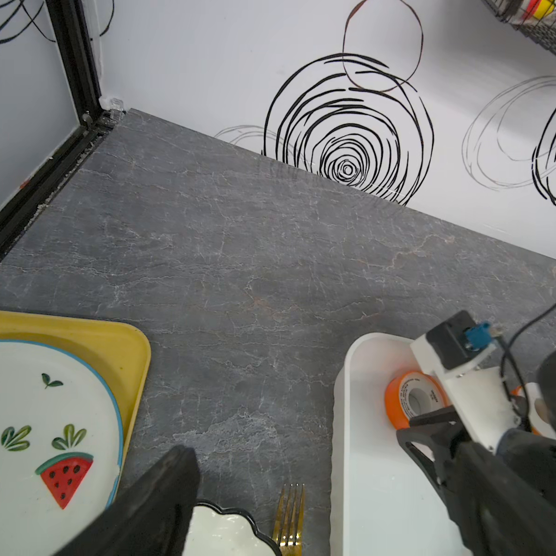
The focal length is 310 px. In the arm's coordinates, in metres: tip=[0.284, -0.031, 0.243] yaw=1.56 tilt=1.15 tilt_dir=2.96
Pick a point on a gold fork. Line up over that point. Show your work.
Gold fork: at (289, 514)
Spot straight below the gripper: (231, 508)
Error right in the image ≈ 0.051 m
Error up in the image ≈ -0.004 m
Image right, in the arm's axes = (cos(yaw), sin(yaw)) = (cos(1.56), sin(1.56)) = (0.011, 1.000)
Image up, in the arm's axes = (-sin(yaw), cos(yaw)) = (-1.000, 0.011)
Move = error right × image right + error up × image up = 0.051 × (0.011, 1.000) + (-0.004) × (-1.000, 0.011) = (0.005, 0.051) m
New position = tip + move = (0.284, -0.031) + (0.005, 0.051) = (0.289, 0.020) m
Length of the move = √(0.005² + 0.051²) = 0.051 m
Lined up to begin with (within 0.02 m)? 0.051 ≥ 0.02, so no
